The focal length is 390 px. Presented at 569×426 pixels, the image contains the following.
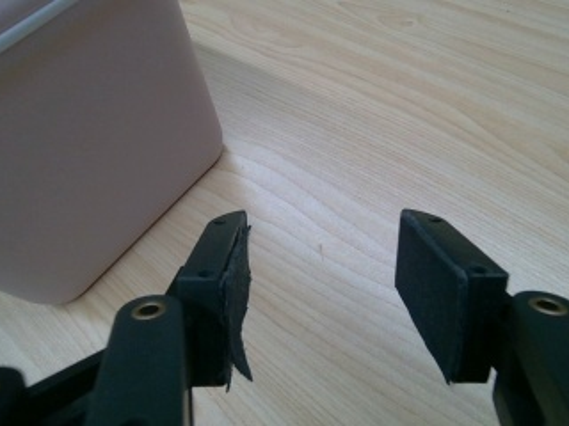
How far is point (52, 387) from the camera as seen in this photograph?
0.201 feet

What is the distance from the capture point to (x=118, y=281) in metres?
0.220

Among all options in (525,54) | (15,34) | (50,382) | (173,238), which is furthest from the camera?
(525,54)

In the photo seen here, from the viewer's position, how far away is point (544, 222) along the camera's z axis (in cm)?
20.7

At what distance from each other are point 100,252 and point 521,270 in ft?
0.726

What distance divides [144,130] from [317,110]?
123 mm

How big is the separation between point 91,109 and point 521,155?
0.234m

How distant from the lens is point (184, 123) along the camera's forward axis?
0.681 feet

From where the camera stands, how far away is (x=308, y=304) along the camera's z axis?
0.201m

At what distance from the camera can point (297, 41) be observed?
0.305 m

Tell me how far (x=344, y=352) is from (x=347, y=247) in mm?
56

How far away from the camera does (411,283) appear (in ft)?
0.326

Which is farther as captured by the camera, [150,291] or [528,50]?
[528,50]

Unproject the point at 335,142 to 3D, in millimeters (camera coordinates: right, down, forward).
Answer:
(33, -46, 251)

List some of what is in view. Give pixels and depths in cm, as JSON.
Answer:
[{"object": "desk", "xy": [464, 114], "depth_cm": 25.0}]

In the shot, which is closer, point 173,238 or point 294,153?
point 173,238

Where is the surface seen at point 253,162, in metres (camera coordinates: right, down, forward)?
(-0.020, -0.033, 0.251)

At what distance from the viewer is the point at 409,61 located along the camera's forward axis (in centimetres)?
28.0
